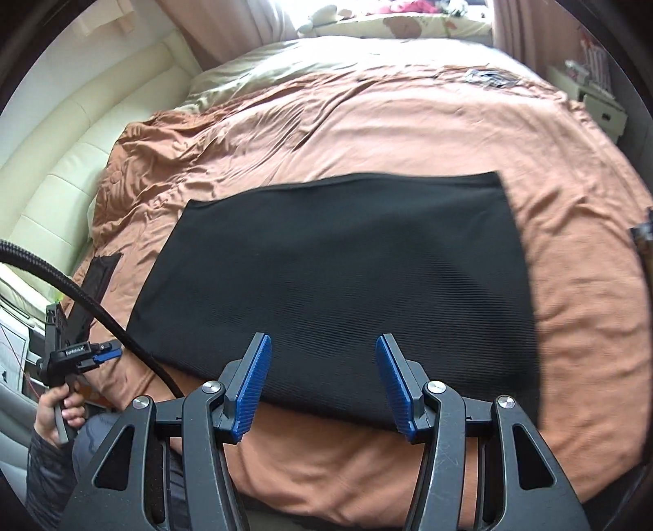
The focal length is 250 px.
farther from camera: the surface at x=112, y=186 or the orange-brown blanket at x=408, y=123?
the surface at x=112, y=186
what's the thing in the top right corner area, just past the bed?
it's a small pale nightstand with some things on top.
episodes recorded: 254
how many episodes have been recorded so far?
254 episodes have been recorded.
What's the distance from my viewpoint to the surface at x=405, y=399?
7.3 cm
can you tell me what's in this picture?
a black piece of fabric is spread out on a bed with wrinkled peach-orange bedding, with blue-tipped gripper jaws in the foreground and a hand holding another gripper on the left.
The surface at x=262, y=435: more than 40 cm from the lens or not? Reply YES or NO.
NO
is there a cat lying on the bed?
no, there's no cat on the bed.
